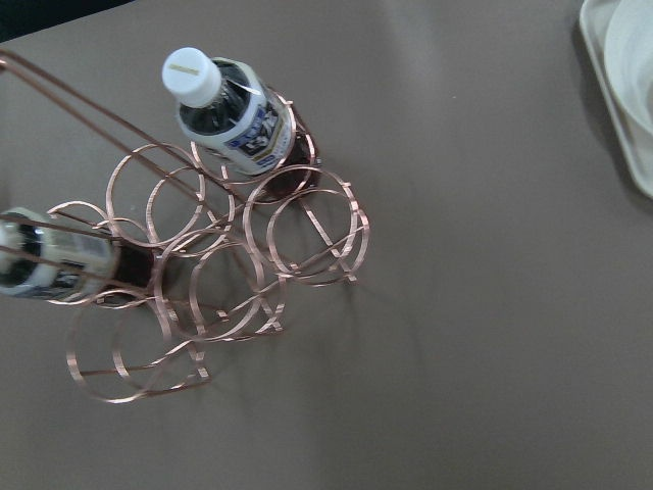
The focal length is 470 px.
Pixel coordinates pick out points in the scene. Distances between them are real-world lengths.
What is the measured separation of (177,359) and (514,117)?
0.400 metres

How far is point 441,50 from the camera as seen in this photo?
1.582 feet

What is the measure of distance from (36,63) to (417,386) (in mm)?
574

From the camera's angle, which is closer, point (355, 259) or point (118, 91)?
point (355, 259)

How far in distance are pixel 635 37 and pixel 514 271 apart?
0.250m

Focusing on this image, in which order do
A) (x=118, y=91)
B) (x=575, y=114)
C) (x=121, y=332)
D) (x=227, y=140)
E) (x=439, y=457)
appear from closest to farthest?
(x=227, y=140) < (x=439, y=457) < (x=575, y=114) < (x=121, y=332) < (x=118, y=91)

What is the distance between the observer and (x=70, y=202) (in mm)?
513

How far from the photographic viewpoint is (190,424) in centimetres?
44.4

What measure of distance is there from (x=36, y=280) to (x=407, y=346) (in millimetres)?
302

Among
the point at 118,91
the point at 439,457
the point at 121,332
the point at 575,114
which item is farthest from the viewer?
the point at 118,91

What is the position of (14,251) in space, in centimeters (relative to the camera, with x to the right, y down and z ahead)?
(-21.4, 0.3, 32.4)

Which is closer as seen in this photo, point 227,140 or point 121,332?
point 227,140

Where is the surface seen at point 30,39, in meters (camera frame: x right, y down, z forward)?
(-0.367, -0.258, 0.583)

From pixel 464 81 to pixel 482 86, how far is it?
1.8 centimetres

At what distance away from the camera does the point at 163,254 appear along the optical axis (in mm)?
469

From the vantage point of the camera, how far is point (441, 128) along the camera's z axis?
0.464m

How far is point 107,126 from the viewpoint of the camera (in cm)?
53.5

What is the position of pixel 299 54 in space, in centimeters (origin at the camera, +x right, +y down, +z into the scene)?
(-3.0, -20.8, 51.0)

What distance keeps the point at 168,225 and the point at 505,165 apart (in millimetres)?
340

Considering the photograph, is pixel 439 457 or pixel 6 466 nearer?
pixel 439 457

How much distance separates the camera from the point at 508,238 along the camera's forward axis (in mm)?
430

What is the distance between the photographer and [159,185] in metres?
0.503

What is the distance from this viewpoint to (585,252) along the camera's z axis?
0.416 metres
